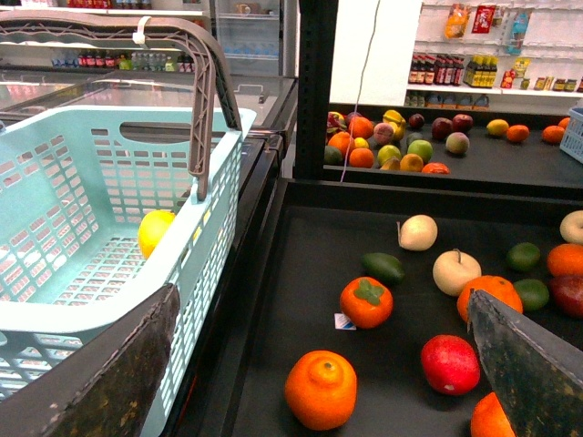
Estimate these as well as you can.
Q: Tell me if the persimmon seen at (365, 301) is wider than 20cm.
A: no
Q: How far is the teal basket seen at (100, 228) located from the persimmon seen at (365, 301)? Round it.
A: 43cm
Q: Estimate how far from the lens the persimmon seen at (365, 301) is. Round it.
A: 59cm
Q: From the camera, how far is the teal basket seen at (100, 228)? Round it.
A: 54cm
